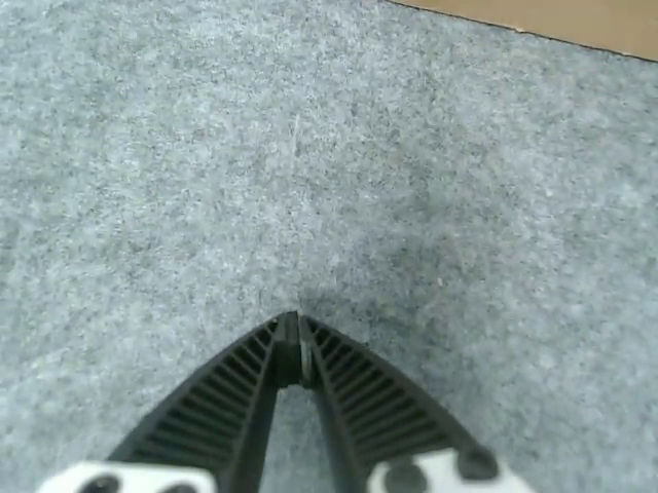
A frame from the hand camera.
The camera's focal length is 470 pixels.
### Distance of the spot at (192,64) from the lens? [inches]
7.0

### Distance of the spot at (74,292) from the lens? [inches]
5.8

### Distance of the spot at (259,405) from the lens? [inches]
3.8

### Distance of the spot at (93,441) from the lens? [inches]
5.4

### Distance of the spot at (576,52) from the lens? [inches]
7.8

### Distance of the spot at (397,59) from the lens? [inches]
7.4

